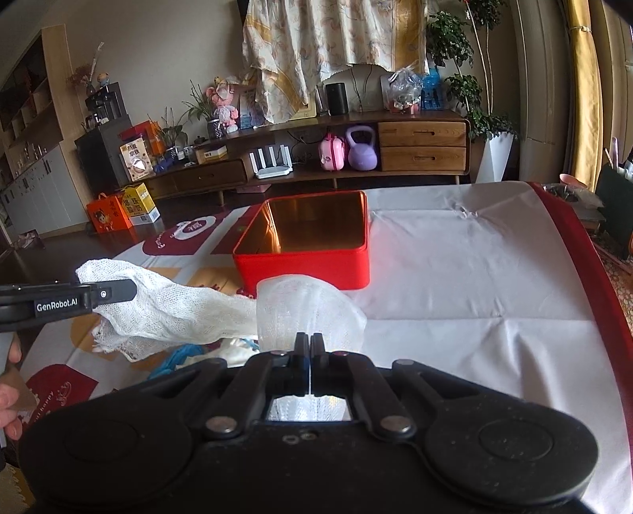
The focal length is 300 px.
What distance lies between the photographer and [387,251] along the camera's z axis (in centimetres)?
44.6

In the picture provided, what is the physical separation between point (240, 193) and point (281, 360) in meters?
2.156

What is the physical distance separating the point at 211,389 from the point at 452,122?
168.7 cm

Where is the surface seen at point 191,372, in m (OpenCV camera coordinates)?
(-0.037, 0.034, 0.078)

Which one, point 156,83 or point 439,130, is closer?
point 439,130

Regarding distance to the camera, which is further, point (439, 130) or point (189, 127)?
point (189, 127)

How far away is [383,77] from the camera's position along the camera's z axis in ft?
5.222

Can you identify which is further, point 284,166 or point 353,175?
point 284,166

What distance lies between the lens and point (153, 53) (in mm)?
1637

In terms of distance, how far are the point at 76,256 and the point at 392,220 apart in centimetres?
254.7

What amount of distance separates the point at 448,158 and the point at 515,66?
78.8cm

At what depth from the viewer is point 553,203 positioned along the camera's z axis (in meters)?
0.375

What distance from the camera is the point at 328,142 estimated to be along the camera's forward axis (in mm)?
1639

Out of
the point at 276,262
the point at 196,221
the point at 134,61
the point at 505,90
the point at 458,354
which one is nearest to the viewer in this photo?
the point at 458,354

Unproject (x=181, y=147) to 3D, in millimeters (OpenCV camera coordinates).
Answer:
(-1060, -880, 2063)

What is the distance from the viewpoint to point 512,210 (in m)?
0.433

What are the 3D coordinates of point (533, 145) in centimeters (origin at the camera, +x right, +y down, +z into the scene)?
(124.5, -65.4, 127.8)

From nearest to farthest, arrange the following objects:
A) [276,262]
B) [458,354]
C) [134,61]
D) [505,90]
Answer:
1. [458,354]
2. [276,262]
3. [505,90]
4. [134,61]

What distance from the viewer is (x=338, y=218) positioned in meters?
0.518

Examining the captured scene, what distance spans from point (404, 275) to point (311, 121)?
1.517 meters

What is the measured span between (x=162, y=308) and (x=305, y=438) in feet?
0.581

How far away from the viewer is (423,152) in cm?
150.6

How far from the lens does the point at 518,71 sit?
1180 mm
